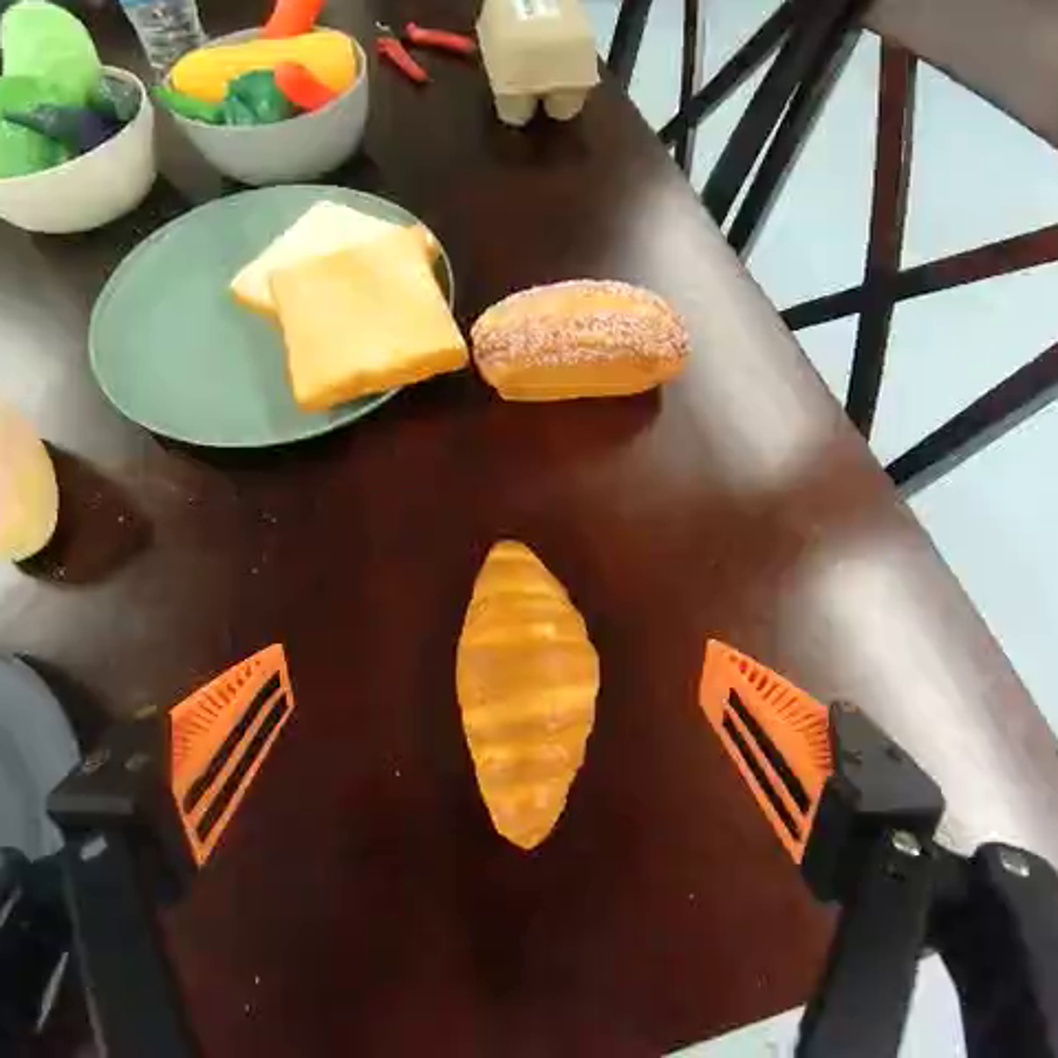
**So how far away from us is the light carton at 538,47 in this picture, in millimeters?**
442 mm or so.

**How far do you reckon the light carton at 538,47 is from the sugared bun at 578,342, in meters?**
About 0.337 m.

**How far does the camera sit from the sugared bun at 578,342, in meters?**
0.305 m, roughly.

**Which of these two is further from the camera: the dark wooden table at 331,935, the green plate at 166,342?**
The green plate, I'd say.

